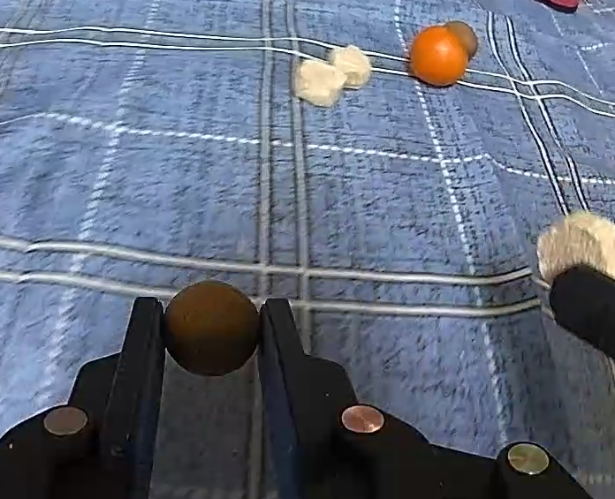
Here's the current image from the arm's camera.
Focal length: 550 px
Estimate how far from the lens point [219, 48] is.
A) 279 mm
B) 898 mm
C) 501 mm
A
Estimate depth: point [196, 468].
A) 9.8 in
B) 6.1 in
B
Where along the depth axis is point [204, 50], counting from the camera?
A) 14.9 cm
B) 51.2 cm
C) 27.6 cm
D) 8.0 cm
C
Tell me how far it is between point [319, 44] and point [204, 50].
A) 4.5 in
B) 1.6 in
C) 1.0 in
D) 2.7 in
D
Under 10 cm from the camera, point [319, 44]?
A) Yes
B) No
B
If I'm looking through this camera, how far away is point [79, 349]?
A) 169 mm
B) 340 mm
A
